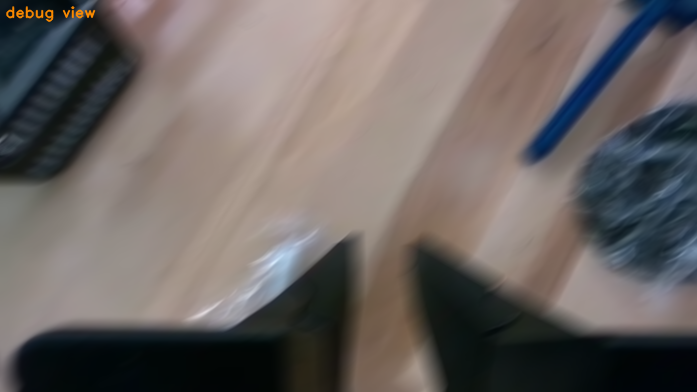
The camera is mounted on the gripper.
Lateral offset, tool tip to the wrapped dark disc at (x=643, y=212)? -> Right by 120 mm
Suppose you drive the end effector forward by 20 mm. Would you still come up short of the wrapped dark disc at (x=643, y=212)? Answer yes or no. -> Yes
